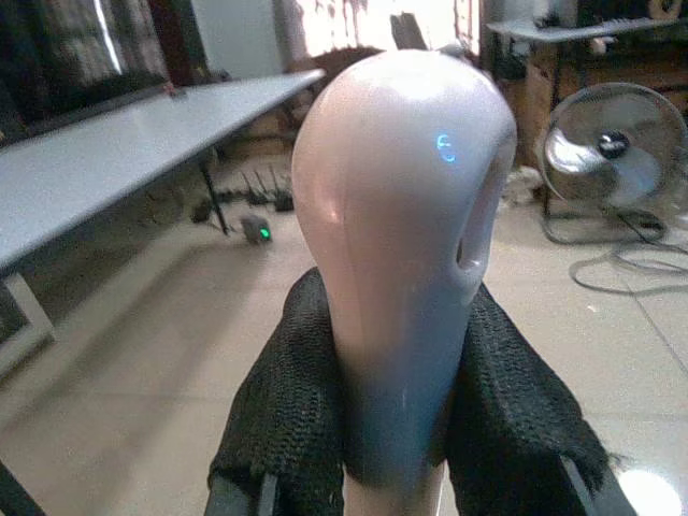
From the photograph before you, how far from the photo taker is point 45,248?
0.575m

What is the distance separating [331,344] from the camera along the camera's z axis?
69 mm

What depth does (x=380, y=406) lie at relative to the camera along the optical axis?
0.216ft

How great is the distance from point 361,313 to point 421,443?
0.028 metres

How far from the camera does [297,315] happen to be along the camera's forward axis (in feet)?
0.245

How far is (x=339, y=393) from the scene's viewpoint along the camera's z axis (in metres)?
0.066

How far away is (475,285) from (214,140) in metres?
0.923

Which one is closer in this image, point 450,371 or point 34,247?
point 450,371

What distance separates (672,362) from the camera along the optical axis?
0.997 m

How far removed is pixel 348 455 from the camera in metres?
0.075

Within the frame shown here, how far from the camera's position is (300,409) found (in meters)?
0.061

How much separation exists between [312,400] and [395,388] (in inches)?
0.48

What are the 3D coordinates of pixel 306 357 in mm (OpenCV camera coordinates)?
(-7, 15, 67)

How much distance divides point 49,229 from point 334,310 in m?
0.659

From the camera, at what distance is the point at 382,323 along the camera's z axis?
0.194 ft

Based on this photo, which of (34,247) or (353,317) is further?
(34,247)

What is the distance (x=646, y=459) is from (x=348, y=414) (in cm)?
101.9

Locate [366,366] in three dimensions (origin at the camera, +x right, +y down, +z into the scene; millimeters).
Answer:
(2, 16, 63)

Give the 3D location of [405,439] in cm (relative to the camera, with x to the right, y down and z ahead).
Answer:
(0.9, 2.9, 6.9)
